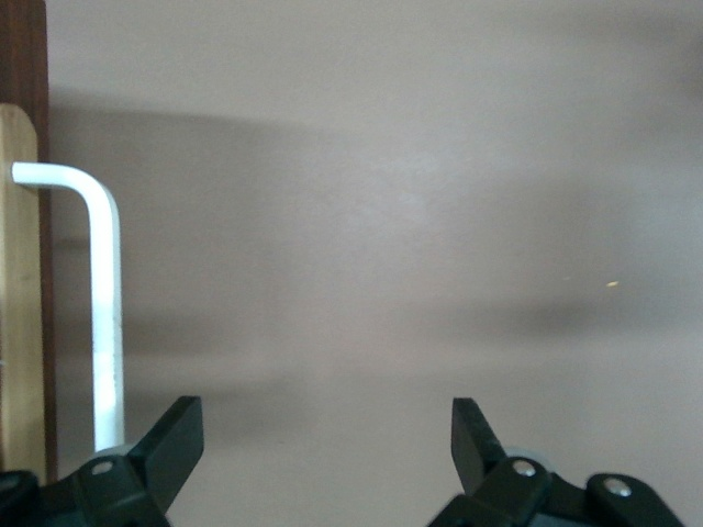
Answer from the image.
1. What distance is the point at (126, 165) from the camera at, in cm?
about 29.5 cm
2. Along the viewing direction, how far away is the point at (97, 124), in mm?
about 291 mm
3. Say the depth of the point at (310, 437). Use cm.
about 32.1 cm
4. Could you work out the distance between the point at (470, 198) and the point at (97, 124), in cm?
about 28.0 cm
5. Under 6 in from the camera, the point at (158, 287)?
no
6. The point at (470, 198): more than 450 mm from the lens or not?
no
